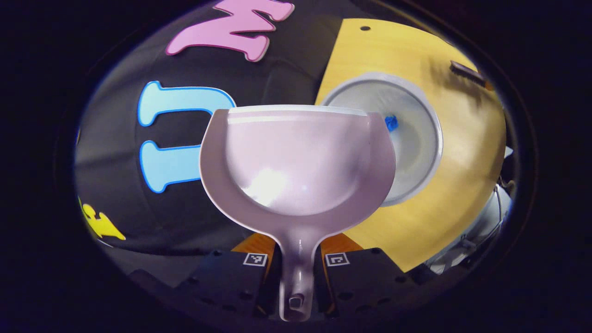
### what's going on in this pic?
A fisheye wrist view shows a gripper holding a pale pinkish dustpan above a dark surface with colorful letter shapes and a wooden board with a round, pale-rimmed item on it.

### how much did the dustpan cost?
The photo gives no way to tell what it cost.

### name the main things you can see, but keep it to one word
Dustpan

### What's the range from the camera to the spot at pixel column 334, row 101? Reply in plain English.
The distance between the lens and the spot at pixel column 334, row 101 is 0.245 metres.

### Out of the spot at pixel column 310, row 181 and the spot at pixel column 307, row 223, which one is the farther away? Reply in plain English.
Of the spot at pixel column 310, row 181 and the spot at pixel column 307, row 223, the one farther from the camera is the spot at pixel column 310, row 181.

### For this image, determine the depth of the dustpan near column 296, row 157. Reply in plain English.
The distance from the camera to the dustpan near column 296, row 157 comes out to 0.155 metres.

